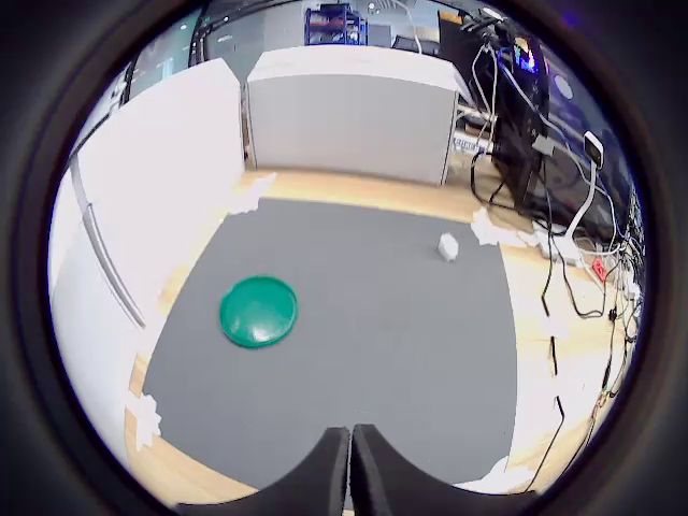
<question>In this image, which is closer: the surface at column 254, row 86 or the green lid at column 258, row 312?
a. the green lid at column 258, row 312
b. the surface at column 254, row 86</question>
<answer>a.</answer>
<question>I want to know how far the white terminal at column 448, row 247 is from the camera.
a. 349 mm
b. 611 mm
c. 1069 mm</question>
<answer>a.</answer>
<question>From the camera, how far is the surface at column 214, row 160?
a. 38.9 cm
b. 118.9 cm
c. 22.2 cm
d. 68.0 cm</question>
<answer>a.</answer>
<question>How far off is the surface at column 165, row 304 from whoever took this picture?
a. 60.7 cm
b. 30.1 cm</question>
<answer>b.</answer>
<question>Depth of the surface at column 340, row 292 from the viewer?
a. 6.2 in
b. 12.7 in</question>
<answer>b.</answer>
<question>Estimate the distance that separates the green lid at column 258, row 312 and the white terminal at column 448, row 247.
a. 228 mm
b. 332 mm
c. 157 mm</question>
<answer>a.</answer>
